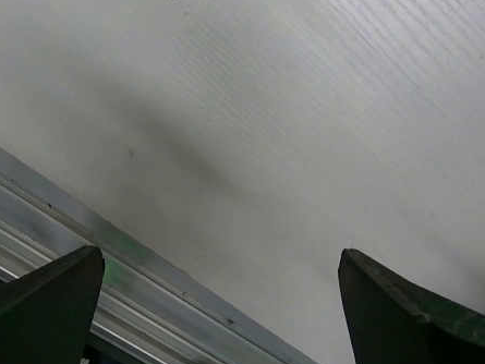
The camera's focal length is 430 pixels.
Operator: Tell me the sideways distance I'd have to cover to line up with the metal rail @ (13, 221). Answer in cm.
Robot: I need to move sideways to line up with the metal rail @ (13, 221), and the move is 14.2 cm left.
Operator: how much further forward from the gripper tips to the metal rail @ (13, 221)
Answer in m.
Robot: For the fingertips to be even with the metal rail @ (13, 221), the arm must advance 0.091 m.
